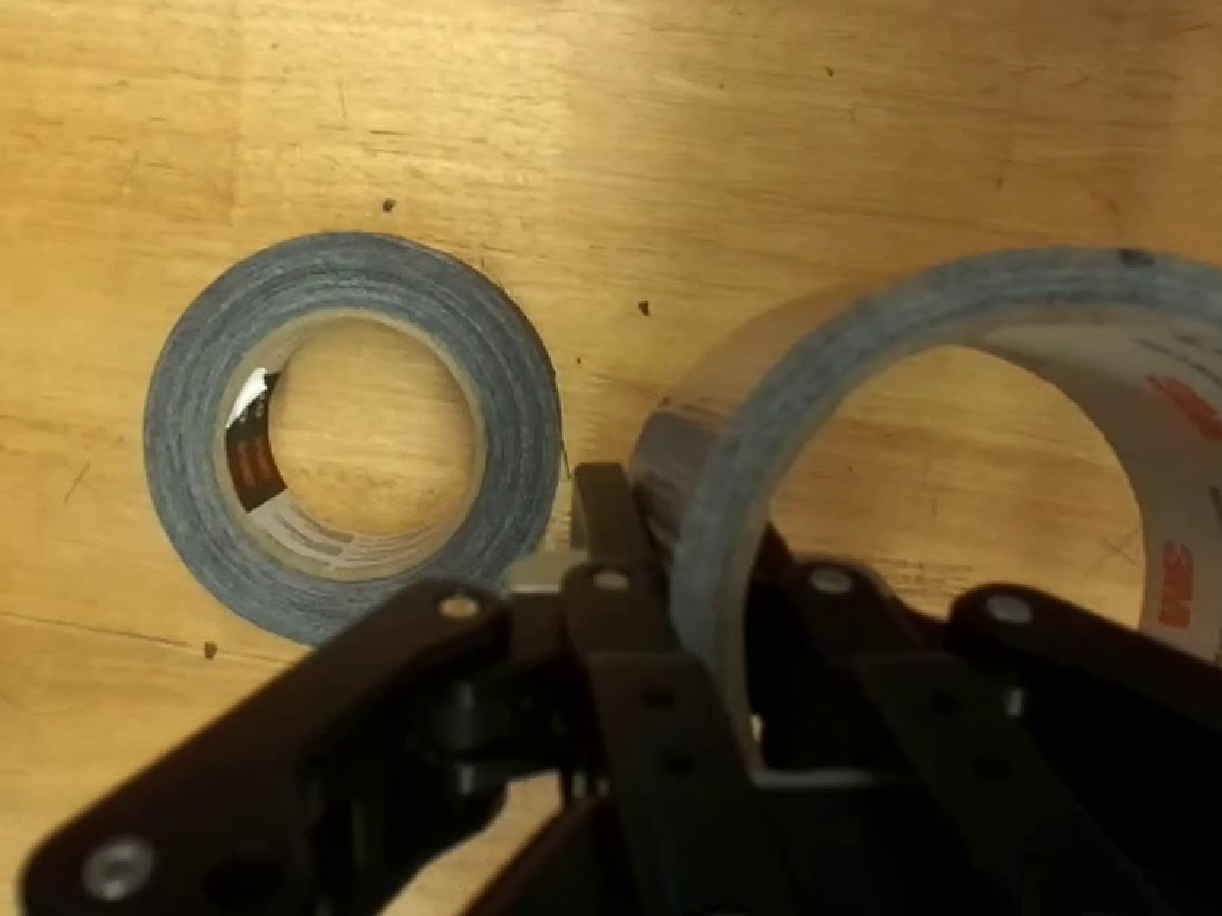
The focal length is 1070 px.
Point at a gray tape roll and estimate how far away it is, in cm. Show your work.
Location: (293, 571)
Endpoints: (150, 489), (550, 363)
Size in pixels = sqrt((550 - 150)^2 + (489 - 363)^2) = 419 px
Real size ≈ 12.9 cm
Depth = focal length * real size / size in pixels = 1070 * 12.9 / 419 = 32.9 cm
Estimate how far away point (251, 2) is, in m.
0.358
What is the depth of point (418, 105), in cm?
35.7
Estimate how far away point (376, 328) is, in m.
0.366
